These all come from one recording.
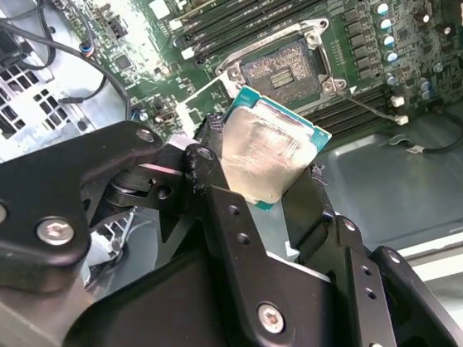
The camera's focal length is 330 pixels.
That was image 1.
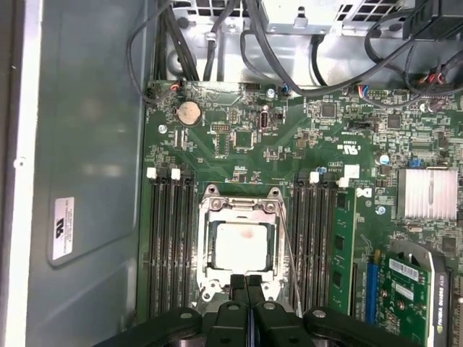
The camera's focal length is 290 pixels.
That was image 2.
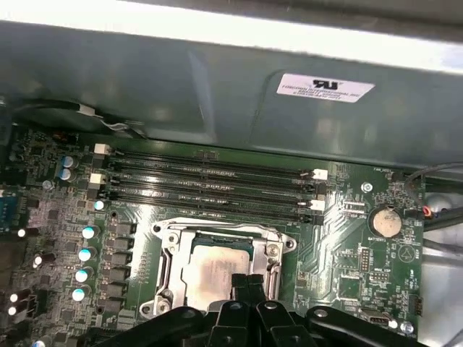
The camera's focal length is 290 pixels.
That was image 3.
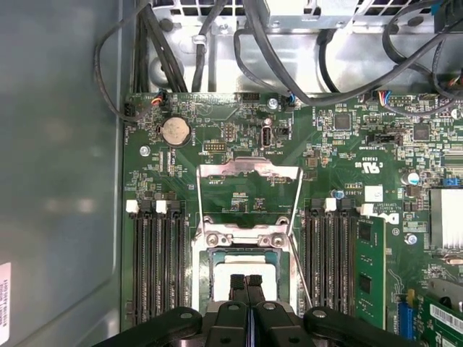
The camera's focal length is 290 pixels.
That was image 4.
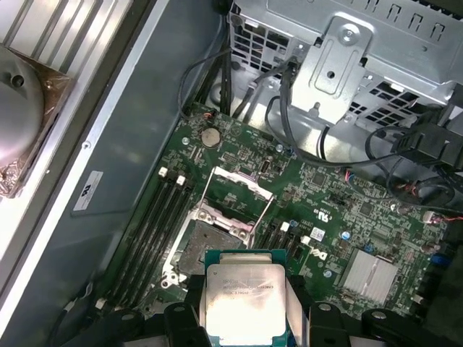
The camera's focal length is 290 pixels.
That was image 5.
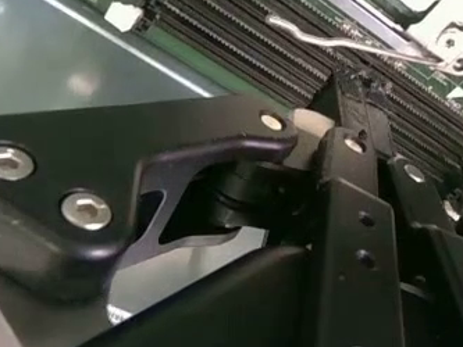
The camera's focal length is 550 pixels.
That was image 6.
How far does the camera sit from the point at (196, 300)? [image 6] About 7.3 cm.
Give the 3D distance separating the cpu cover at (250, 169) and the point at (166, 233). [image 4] About 7.7 cm.
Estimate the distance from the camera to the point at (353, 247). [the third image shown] About 20.3 cm.
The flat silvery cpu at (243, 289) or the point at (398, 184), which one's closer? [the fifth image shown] The flat silvery cpu at (243, 289).
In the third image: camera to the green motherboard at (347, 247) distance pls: About 20.3 cm.
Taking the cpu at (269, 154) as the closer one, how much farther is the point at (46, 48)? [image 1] About 15.3 cm.
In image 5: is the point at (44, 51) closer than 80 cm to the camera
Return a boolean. True
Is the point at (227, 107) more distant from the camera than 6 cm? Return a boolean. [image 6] True
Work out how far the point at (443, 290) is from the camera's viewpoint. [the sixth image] About 8.5 cm.
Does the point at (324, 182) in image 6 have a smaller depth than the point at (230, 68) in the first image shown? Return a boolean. True
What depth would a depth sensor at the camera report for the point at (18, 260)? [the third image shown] About 19.3 cm.
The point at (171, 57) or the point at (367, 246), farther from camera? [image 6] The point at (171, 57).
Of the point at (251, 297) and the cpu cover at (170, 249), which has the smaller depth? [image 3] The point at (251, 297).
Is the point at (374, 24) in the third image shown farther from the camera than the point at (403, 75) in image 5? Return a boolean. False
